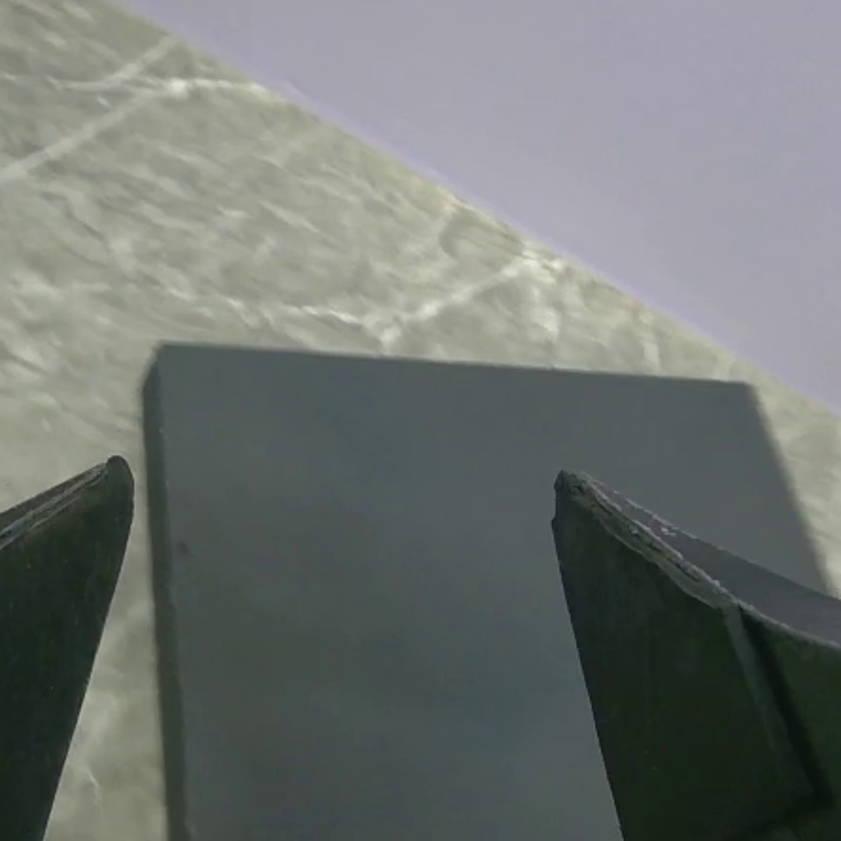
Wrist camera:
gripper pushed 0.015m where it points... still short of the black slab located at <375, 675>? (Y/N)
Y
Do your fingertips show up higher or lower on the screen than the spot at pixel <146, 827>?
higher
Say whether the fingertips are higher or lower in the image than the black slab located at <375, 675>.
higher
